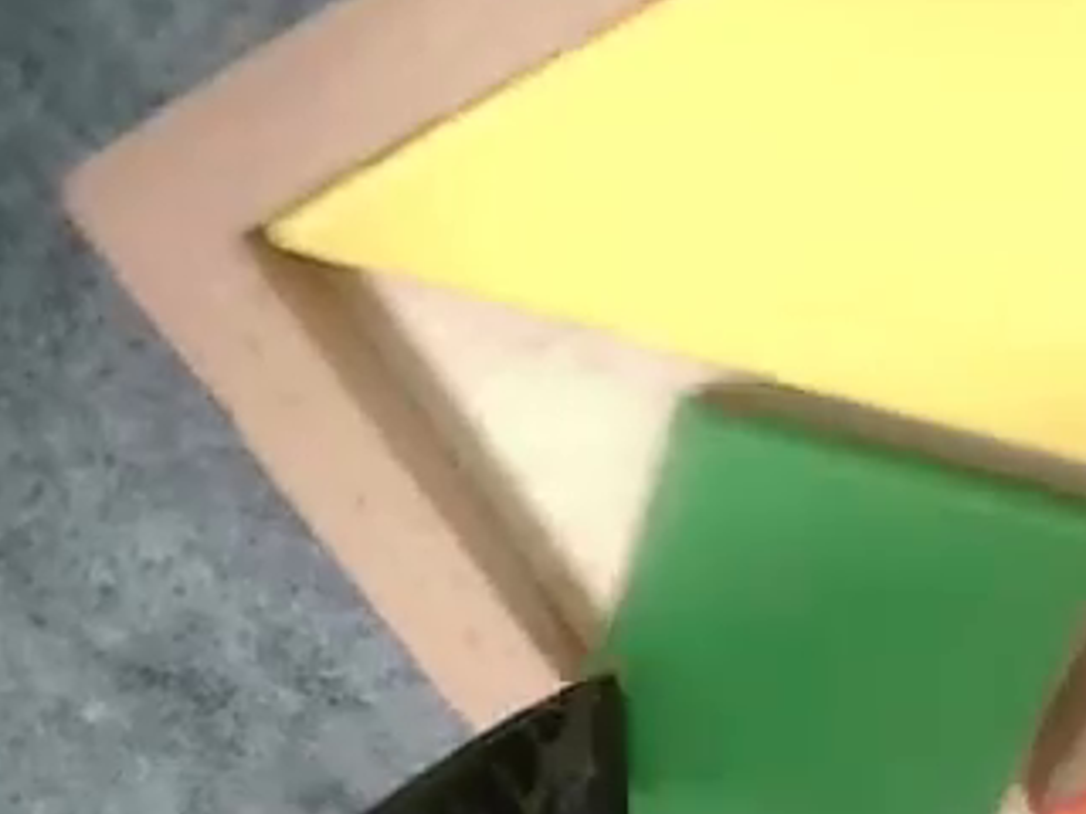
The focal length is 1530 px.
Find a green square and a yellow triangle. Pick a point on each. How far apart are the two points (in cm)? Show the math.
Green square: pixel (846, 625), depth ≈ 12.3 cm
Yellow triangle: pixel (951, 161), depth ≈ 10.7 cm
Offset across the image ≈ 3.5 cm
Depth offset = 12.3 - 10.7 = 1.6 cm
Distance = √(offset across the image² + depth offset²) = √(3.5² + 1.6²) = 3.8 cm
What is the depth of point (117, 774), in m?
0.15
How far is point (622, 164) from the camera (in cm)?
10.9
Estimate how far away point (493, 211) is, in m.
0.11
